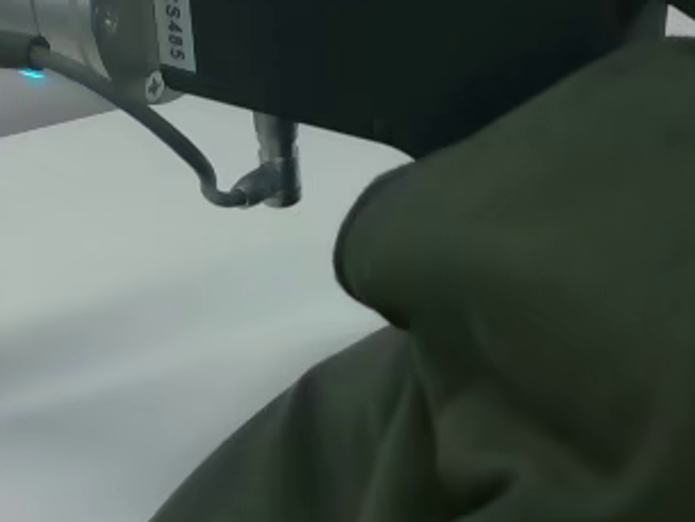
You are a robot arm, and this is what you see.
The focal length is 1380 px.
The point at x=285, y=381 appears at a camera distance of 465 mm.
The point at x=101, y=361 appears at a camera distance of 495 mm.
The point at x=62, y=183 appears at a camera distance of 677 mm.
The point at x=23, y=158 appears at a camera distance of 719 mm.
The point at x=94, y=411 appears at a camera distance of 461 mm.
